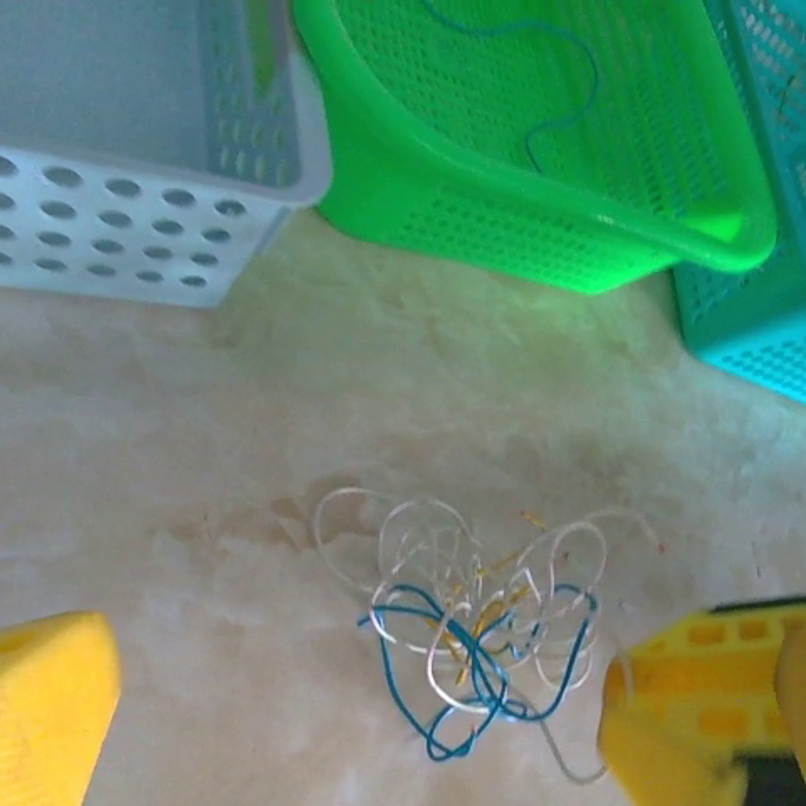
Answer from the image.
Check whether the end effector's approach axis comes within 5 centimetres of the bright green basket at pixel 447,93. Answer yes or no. No
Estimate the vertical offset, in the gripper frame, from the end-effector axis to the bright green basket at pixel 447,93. Up by 6.9 centimetres
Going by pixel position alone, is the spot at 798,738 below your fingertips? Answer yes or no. Yes
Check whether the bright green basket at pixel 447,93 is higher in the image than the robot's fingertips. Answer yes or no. Yes
